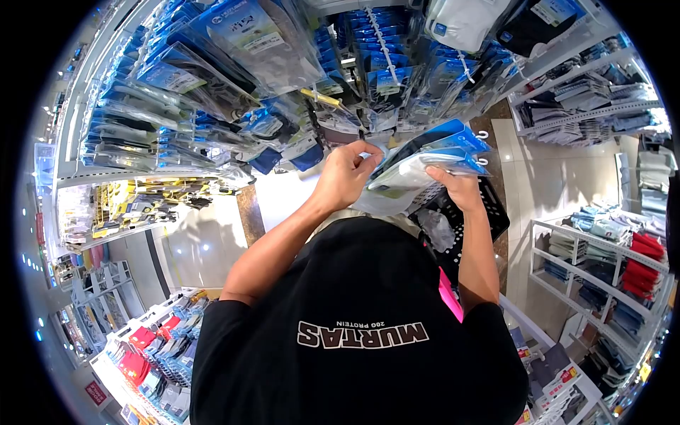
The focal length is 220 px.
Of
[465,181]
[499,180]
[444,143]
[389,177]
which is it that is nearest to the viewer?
[444,143]

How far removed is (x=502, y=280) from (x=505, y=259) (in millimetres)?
202

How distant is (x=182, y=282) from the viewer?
213.4cm

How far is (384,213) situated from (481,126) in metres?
1.39

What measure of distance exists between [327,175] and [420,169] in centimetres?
16.0

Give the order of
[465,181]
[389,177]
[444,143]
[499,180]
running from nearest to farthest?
[444,143] → [465,181] → [389,177] → [499,180]

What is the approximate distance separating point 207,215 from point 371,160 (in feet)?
6.68

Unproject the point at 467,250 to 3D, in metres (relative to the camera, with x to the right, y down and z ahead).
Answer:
(0.227, 0.048, 0.392)

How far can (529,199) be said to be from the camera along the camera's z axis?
4.689ft

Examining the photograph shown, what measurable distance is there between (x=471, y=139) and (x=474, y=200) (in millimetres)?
124

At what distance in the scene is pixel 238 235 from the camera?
67.93 inches

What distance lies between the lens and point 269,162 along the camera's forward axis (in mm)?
807

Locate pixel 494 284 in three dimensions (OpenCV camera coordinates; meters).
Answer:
(0.280, 0.115, 0.356)

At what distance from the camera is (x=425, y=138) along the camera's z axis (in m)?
0.29

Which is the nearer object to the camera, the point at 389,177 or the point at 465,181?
the point at 465,181

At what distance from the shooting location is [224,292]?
1.001ft

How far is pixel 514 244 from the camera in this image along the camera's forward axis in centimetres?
151.2

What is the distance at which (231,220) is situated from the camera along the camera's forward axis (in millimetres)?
1691

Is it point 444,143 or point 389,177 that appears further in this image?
point 389,177

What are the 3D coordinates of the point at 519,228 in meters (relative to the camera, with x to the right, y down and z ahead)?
(1.441, 0.012, 1.491)

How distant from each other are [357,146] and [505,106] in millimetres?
1876

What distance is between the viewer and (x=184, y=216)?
1841mm
